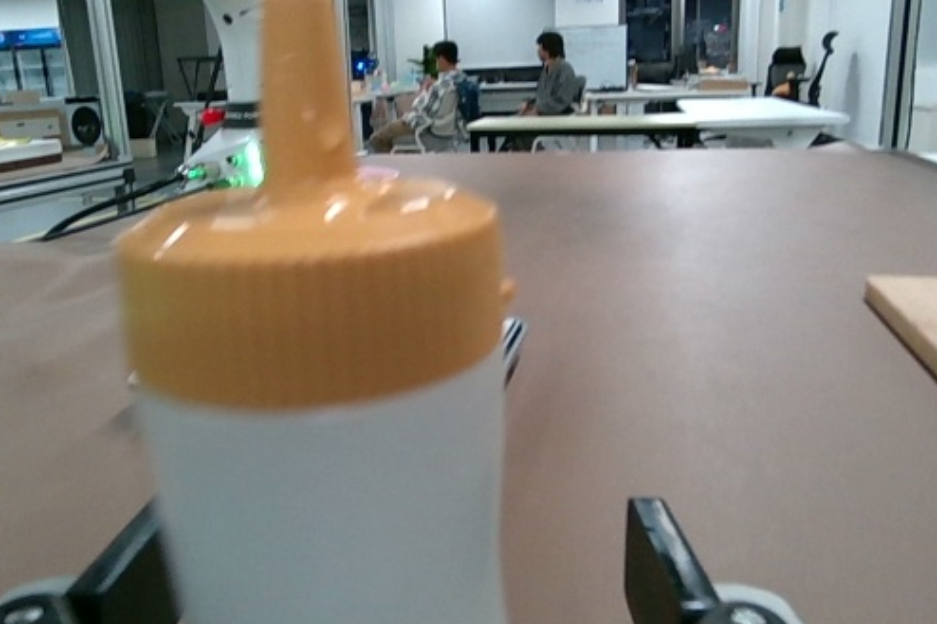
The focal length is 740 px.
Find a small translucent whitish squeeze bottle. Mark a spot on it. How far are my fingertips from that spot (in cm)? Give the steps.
Where the fingertips would meet: pixel (417, 511), depth ≈ 16.4 cm
Small translucent whitish squeeze bottle: pixel (315, 315), depth ≈ 7.5 cm
Ahead = object depth - fingertip depth = 7.5 - 16.4 = -8.9 cm
Right of the fingertips ≈ -0.5 cm
Down from the fingertips ≈ -5.2 cm
Straight-line distance = √(ahead² + right² + down²) = √((-8.9)² + (-0.5)² + (-5.2)²) = 10.3 cm
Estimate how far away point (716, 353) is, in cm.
46.3
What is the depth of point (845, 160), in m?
1.343
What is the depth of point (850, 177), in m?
1.142
